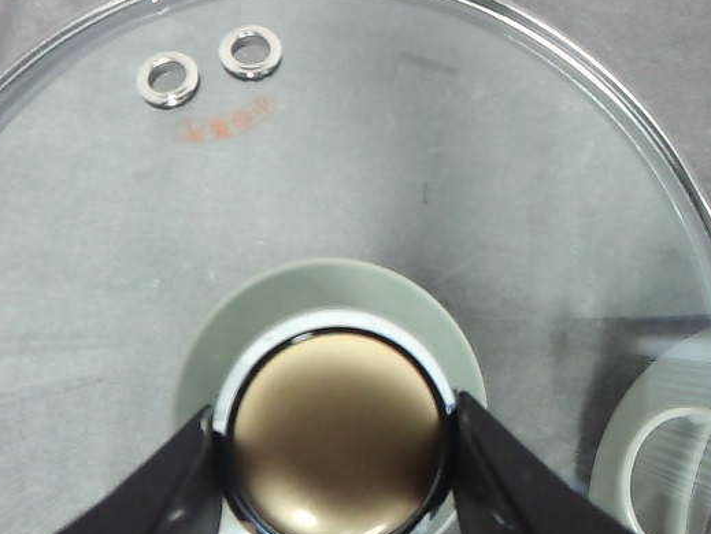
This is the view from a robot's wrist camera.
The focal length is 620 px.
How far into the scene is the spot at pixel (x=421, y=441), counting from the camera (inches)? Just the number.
4.3

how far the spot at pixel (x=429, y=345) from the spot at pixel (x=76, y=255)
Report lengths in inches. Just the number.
12.8

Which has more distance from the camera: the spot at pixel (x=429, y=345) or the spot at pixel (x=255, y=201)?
spot at pixel (x=255, y=201)

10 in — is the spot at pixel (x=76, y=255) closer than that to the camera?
no

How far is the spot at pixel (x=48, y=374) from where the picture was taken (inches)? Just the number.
15.7

